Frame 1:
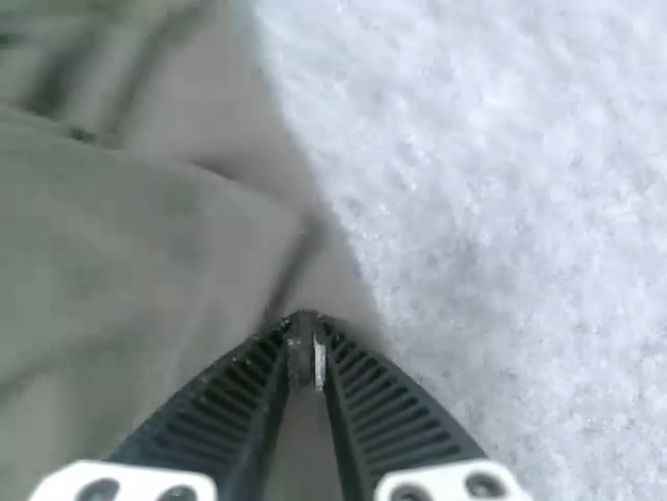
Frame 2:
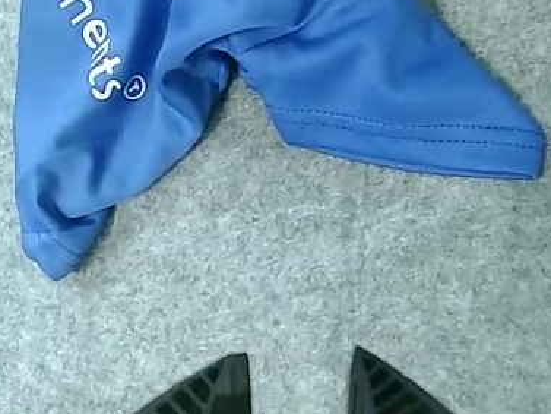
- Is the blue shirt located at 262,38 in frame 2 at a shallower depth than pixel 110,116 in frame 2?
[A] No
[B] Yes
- B
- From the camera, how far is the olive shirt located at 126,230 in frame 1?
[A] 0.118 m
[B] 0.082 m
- A
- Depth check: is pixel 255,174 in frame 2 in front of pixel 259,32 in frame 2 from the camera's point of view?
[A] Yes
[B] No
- B
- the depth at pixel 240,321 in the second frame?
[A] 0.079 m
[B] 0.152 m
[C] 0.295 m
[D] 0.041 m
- C
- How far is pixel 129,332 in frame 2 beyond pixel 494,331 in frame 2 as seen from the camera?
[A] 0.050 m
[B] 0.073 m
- B
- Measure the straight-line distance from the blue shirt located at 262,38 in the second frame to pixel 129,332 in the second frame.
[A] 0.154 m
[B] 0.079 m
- A
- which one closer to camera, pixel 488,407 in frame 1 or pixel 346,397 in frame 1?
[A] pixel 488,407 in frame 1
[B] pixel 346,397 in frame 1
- B
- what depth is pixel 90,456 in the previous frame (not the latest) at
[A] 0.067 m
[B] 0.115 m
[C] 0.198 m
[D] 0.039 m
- B
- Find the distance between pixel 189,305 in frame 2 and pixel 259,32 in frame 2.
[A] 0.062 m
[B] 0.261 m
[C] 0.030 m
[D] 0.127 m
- D
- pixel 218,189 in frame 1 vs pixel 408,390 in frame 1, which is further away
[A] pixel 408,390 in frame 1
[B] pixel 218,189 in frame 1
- B
